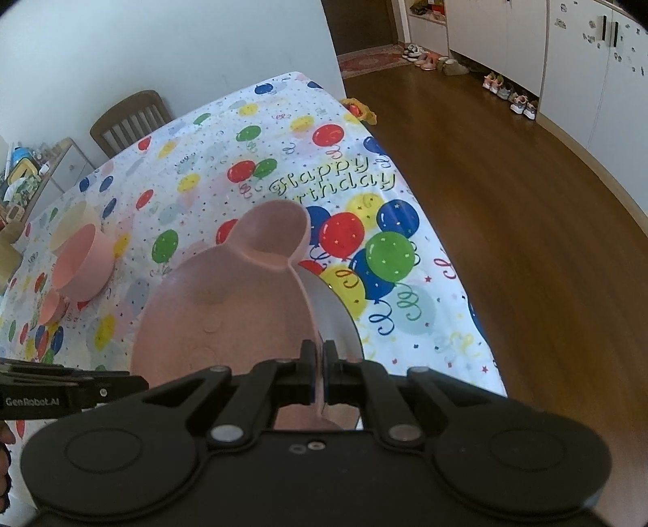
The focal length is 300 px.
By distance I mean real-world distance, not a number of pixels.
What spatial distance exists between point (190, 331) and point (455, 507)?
0.204m

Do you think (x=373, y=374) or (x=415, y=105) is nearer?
(x=373, y=374)

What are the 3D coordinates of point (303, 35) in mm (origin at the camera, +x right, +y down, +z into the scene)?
(-62, -1034, 989)

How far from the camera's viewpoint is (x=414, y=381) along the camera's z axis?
0.083 m

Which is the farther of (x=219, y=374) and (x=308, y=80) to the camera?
(x=308, y=80)

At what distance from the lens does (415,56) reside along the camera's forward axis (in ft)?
6.664

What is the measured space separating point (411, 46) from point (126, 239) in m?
2.916

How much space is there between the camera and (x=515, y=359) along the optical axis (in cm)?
80.6

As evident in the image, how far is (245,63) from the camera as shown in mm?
1035

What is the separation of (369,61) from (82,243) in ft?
8.945

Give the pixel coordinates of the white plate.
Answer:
(340, 320)

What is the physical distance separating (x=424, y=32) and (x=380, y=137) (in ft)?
5.190

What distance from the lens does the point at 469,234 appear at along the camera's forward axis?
1087 mm

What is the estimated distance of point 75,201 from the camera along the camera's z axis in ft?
1.812

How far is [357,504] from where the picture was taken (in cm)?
3.8

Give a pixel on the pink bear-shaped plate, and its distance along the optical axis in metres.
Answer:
(227, 308), 0.202 metres

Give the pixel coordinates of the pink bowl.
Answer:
[87,264]

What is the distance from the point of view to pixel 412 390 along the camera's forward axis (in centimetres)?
8.2

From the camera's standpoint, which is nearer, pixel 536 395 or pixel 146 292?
pixel 146 292

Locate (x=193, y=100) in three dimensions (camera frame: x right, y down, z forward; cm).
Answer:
(-55.2, -78.4, 109.8)
